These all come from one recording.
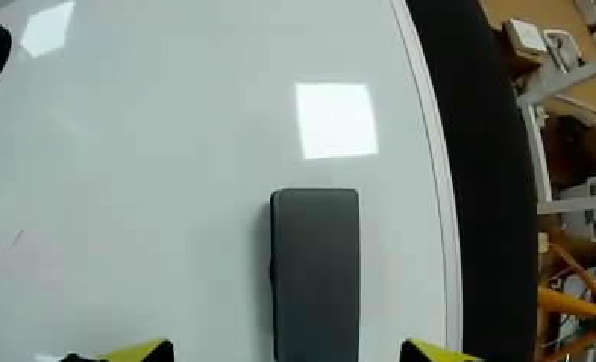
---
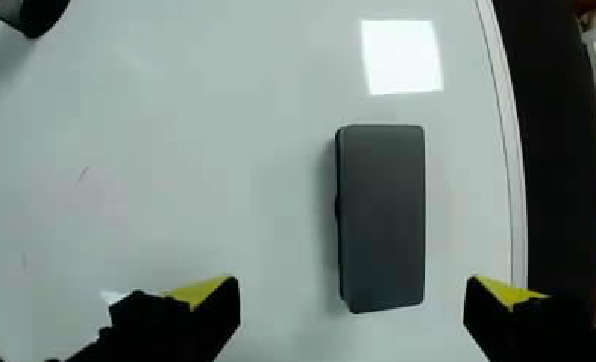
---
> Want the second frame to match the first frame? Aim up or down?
Up.
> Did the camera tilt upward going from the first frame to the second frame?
No.
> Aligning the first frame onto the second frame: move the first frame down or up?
Up.
